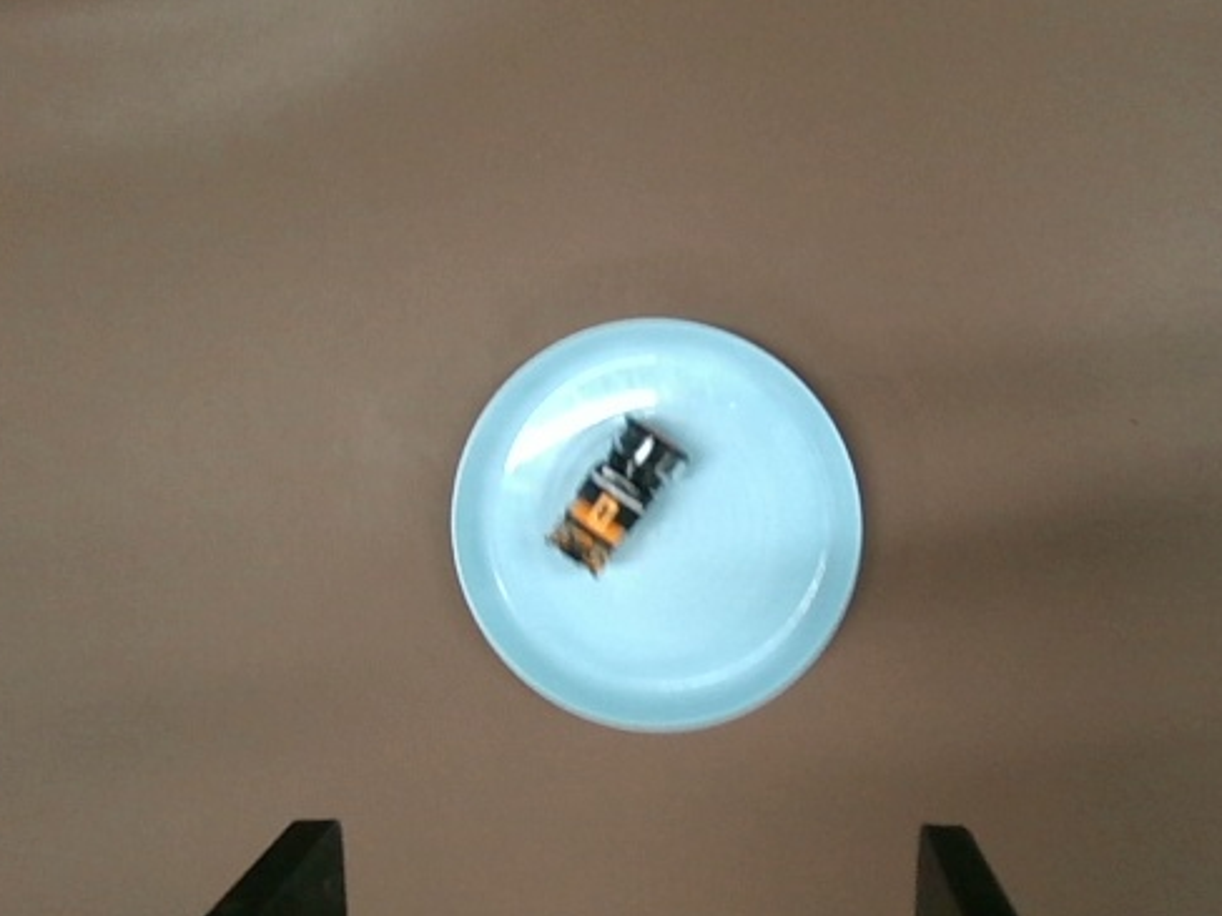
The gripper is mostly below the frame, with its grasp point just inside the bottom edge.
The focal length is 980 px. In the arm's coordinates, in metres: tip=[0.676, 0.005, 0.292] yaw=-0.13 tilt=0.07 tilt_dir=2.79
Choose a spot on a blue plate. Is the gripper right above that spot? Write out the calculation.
Blue plate: pixel (726, 588)
Going straight down, the gripper lands at: (715, 597)
Offset right in the picture ~ 0.006 m
Offset up in the picture ~ 0.004 m
Picture right, in the arm's axes = (cos(yaw), sin(yaw)) = (cos(-0.13), sin(-0.13)) = (0.992, -0.130)
Picture up, in the arm's axes = (-sin(yaw), cos(yaw)) = (0.130, 0.992)
Move = offset right * picture right + offset up * picture up = 0.006 * (0.992, -0.130) + 0.004 * (0.130, 0.992) = (0.006, 0.003) m
New position = tip + move = (0.676, 0.005) + (0.006, 0.003) = (0.682, 0.008) m
Length of the move = sqrt(0.006**2 + 0.003**2) = 0.007 m
Lined up (within 0.02 m)? 0.007 < 0.02, so yes
